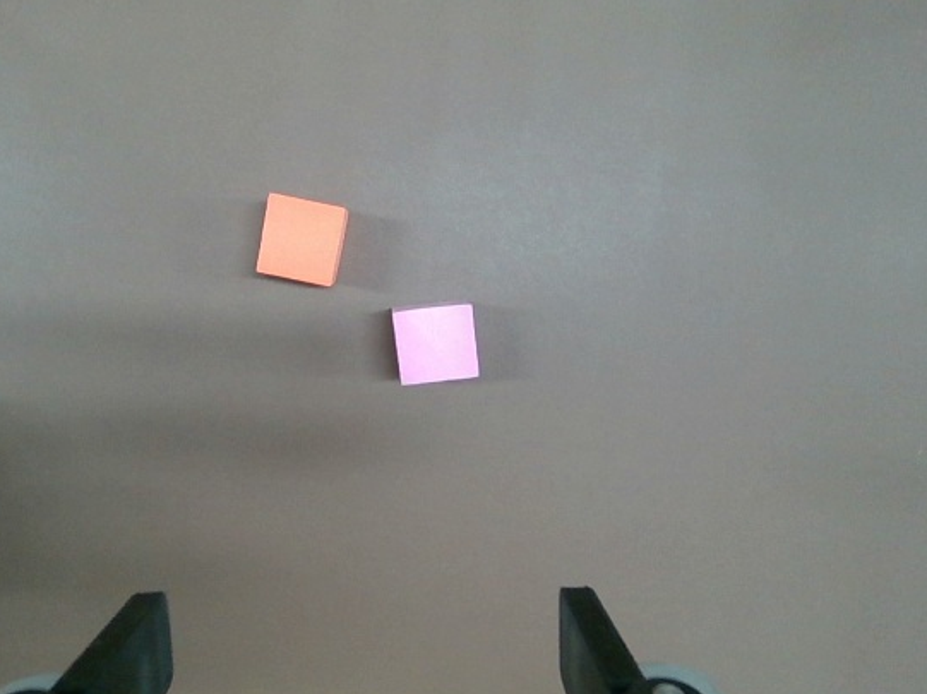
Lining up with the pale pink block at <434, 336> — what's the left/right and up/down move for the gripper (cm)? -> right: 3.3 centimetres and up: 3.4 centimetres
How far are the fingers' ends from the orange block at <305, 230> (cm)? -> 38.3 centimetres
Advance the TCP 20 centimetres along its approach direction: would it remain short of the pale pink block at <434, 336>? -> yes
